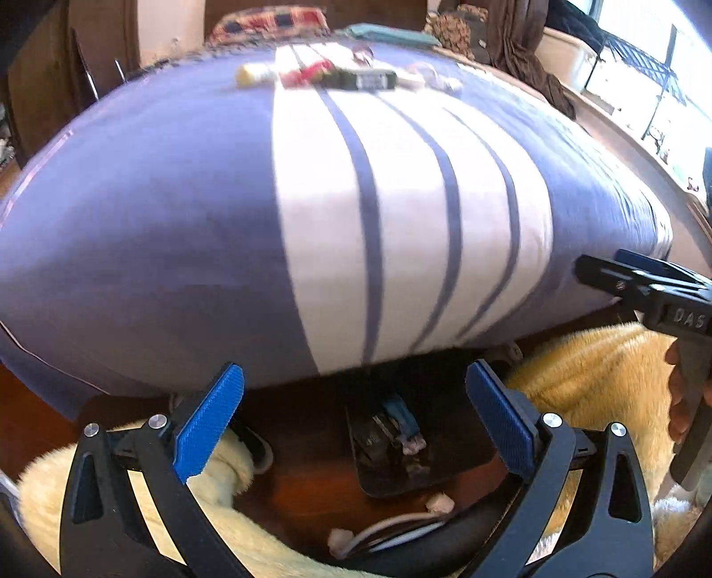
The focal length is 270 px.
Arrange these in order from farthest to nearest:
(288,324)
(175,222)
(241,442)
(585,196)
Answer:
(241,442)
(585,196)
(288,324)
(175,222)

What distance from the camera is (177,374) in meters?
0.180

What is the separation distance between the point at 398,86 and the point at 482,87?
1.074 feet

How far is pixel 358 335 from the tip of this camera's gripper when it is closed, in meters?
0.067

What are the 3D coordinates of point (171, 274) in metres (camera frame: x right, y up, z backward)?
(-0.104, 0.007, -0.129)

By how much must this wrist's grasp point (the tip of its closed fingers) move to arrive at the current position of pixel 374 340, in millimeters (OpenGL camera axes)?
(14, -7, -82)

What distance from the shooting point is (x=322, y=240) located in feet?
0.471

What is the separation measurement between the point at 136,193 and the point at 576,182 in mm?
358

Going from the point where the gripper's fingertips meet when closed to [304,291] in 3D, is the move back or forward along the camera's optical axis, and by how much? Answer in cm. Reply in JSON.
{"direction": "forward", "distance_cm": 2.4}

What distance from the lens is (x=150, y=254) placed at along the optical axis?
0.122m

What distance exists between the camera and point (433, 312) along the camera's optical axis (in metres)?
0.201

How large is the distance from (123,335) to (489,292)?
0.273 metres

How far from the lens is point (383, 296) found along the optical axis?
6.74 inches

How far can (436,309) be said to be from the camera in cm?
19.8

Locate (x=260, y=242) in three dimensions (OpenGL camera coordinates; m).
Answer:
(-0.050, 0.023, -0.137)

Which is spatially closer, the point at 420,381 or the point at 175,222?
the point at 175,222

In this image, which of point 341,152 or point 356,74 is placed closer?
point 341,152

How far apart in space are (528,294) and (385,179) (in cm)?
17.4

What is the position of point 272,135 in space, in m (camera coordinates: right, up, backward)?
(-0.054, 0.097, -0.151)

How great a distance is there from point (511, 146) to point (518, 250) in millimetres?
95

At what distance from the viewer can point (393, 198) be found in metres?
0.145

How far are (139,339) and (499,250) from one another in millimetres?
256

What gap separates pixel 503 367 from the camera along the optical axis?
1.728 feet

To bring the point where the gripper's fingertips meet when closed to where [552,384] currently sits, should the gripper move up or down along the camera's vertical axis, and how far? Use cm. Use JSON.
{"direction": "down", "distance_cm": 11.9}

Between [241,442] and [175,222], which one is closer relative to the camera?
[175,222]

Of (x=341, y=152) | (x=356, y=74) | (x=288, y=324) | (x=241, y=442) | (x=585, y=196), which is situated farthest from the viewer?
(x=241, y=442)

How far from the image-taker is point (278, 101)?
0.649ft
